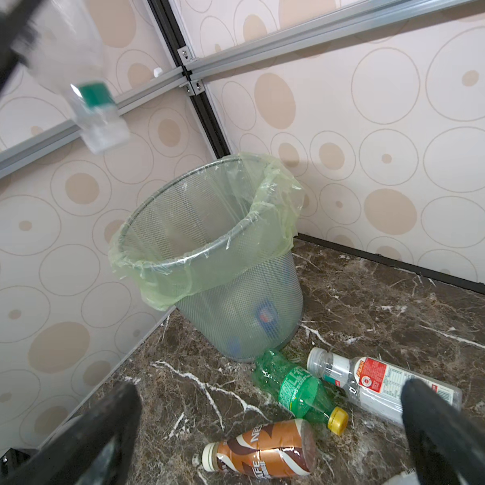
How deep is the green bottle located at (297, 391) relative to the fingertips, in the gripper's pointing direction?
7.8 inches more.

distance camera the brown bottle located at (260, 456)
Somewhere near 14.0 inches.

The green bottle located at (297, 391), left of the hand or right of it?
That's right.

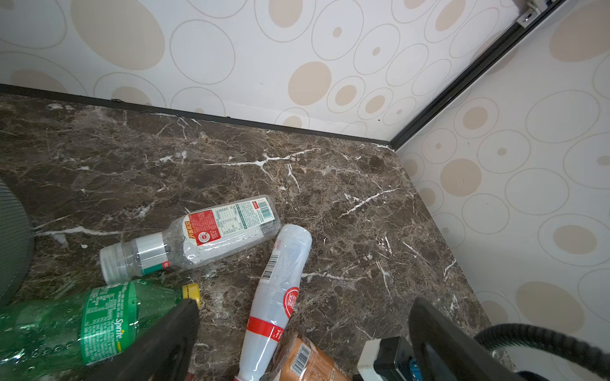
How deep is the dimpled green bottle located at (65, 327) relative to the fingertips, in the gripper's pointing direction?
1.9 inches more.

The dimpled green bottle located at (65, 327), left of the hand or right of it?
That's left.

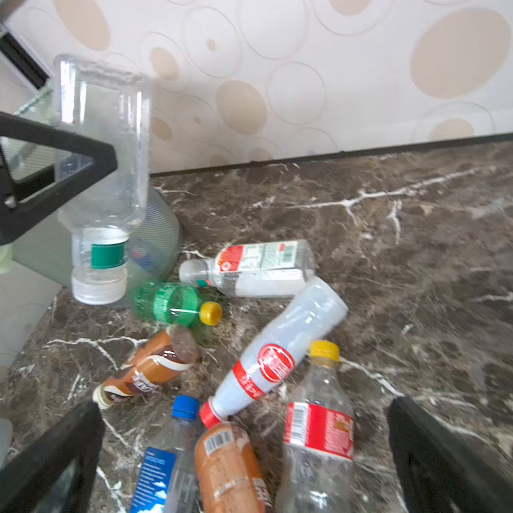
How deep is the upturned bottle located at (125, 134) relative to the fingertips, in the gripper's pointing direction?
5.7 inches more.

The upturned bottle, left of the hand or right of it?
That's left.

